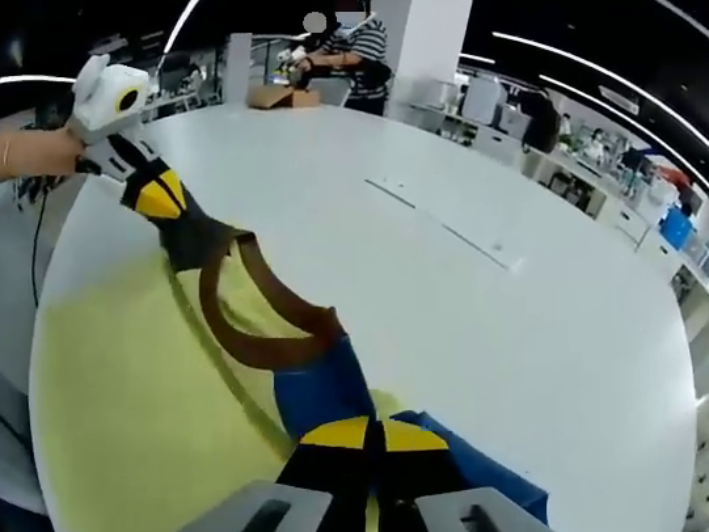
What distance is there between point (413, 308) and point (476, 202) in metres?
0.321

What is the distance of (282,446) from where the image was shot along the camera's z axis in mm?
136

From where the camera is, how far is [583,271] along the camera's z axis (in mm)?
356

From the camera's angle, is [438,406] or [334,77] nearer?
[438,406]

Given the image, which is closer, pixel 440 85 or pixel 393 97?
pixel 440 85

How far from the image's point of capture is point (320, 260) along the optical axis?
29.2 cm

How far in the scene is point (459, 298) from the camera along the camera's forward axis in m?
0.270

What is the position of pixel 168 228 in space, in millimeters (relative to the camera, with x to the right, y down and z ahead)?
(-182, -40, 227)

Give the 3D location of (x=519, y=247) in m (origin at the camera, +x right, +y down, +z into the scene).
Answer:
(0.252, -0.033, 0.372)

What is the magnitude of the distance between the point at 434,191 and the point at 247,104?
4.229ft

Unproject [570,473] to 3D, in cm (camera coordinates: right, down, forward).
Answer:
(17.3, 16.3, 12.3)

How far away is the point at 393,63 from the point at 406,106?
1.652 feet

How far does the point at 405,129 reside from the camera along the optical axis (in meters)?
0.932

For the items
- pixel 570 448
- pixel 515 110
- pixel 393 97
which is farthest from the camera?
pixel 393 97

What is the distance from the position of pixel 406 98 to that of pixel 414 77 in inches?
10.57

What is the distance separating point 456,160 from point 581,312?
0.540 m

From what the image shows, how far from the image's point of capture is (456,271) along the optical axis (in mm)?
303

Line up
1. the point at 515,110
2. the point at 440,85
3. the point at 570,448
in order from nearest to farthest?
the point at 570,448 < the point at 515,110 < the point at 440,85

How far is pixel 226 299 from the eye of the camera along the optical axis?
0.594 feet

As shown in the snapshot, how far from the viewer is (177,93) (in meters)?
3.754

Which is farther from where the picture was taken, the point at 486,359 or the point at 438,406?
the point at 486,359

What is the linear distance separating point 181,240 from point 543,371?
0.362 metres

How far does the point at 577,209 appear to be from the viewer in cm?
63.0
